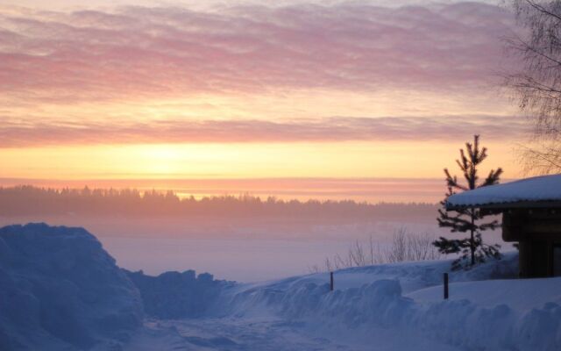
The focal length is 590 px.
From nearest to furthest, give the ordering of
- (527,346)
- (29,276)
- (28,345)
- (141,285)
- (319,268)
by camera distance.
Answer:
1. (527,346)
2. (28,345)
3. (29,276)
4. (141,285)
5. (319,268)

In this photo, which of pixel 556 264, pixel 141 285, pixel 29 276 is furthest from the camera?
pixel 141 285

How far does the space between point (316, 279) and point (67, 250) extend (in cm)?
921

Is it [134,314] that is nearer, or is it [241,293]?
[134,314]

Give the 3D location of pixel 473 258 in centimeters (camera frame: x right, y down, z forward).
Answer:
(778, 334, 2392)

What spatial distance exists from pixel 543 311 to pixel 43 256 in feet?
39.7

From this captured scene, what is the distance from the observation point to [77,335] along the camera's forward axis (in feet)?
43.1

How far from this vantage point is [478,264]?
23219 mm

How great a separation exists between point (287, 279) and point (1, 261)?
11.6 meters

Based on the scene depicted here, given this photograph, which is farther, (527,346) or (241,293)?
(241,293)

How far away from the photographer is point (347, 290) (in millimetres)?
15477

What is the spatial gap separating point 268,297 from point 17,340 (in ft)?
28.3

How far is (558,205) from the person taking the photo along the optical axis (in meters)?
13.3

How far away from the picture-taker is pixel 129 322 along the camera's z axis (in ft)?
47.6

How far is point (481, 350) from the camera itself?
10.3 metres

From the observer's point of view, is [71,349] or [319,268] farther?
[319,268]

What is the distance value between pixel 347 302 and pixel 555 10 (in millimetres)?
9960

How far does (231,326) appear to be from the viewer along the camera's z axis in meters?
14.9

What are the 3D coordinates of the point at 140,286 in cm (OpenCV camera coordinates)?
(-548, 435, 2328)

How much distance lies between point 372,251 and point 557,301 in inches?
1037

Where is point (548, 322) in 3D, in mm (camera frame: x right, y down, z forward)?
(4413, 2420, 9789)

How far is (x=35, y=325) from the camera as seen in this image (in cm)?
1277

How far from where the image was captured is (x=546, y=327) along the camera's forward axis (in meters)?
9.72
